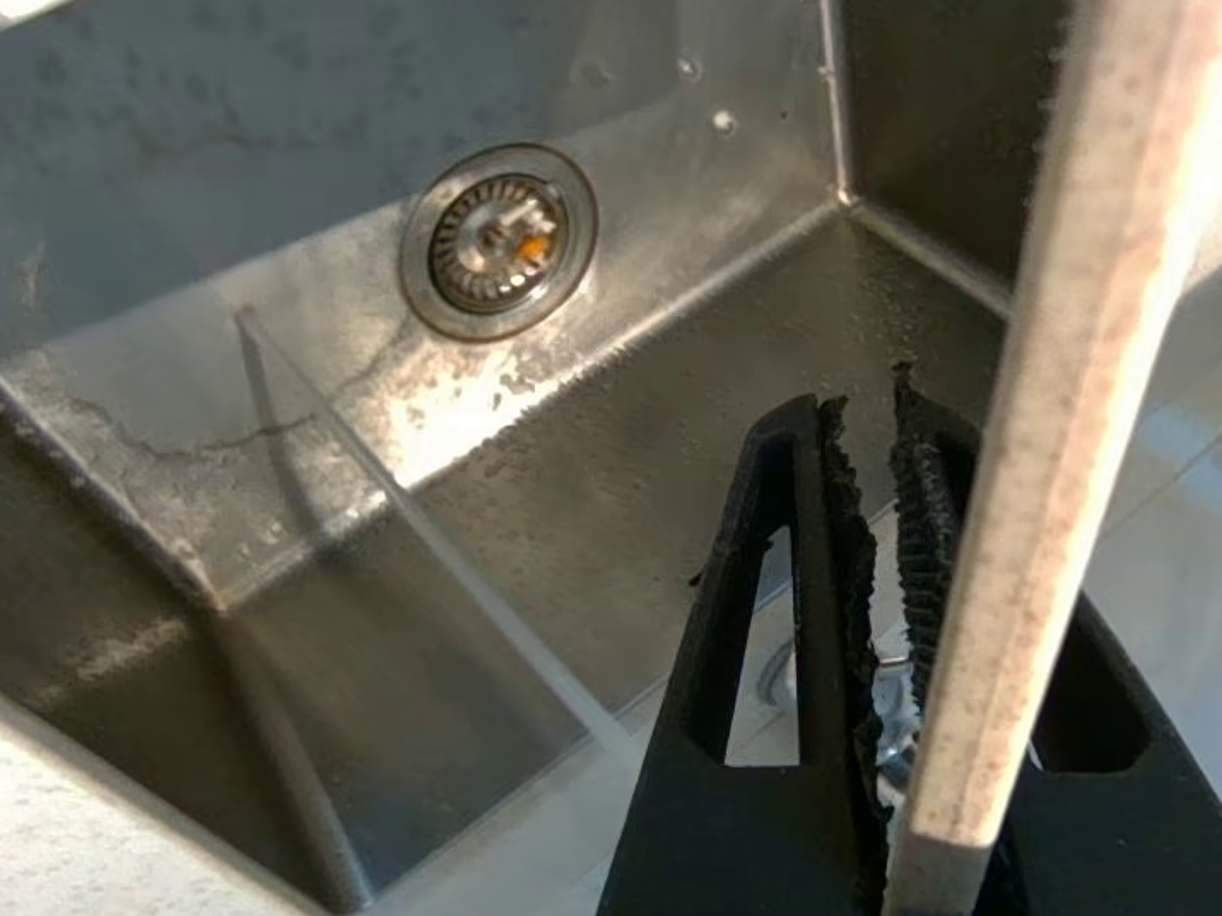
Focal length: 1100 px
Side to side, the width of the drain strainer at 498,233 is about 11.7 cm.
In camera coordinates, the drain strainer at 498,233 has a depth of 60.1 cm.
